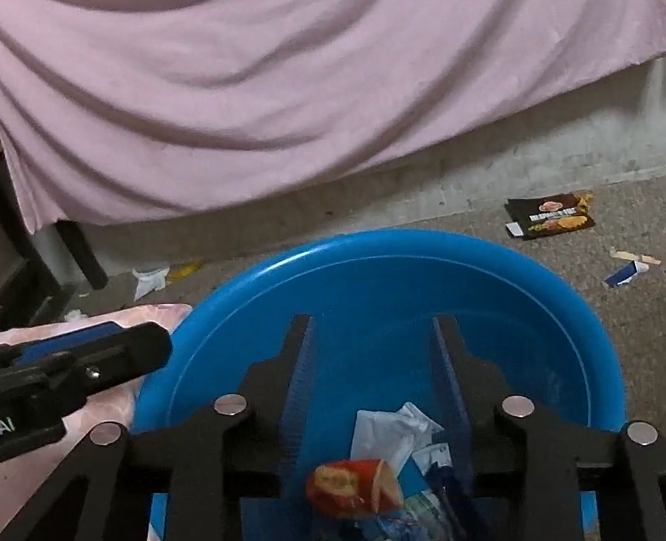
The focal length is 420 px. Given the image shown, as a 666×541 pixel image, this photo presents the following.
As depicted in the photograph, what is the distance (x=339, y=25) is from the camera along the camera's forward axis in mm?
722

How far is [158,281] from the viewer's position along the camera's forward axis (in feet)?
3.916

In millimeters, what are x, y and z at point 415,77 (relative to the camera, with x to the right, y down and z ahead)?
(157, -372, 749)

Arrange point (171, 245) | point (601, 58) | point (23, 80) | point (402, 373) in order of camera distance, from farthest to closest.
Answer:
point (171, 245) → point (23, 80) → point (601, 58) → point (402, 373)

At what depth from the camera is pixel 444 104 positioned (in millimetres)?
784

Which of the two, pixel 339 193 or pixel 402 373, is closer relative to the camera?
pixel 402 373

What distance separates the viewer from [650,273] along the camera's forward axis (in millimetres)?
708

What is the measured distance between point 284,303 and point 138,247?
1058 mm

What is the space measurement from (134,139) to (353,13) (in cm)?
55.5

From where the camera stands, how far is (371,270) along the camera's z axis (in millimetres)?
316

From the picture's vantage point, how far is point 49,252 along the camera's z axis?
1.271 meters

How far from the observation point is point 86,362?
122 millimetres

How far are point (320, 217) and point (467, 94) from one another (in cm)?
49.4

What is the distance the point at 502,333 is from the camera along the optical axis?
0.282 metres

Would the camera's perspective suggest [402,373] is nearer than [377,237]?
No

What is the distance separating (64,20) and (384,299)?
960 millimetres

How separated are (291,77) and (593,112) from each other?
0.719 meters

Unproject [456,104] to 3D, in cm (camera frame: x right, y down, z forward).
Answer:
(24.7, -33.1, 77.9)

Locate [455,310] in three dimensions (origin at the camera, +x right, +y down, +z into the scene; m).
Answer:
(0.092, 0.032, 0.310)

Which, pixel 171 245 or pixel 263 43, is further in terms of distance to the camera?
pixel 171 245

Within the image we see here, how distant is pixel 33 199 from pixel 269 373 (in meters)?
1.215

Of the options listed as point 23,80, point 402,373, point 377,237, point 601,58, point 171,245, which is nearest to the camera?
point 377,237

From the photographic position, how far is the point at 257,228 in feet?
3.699
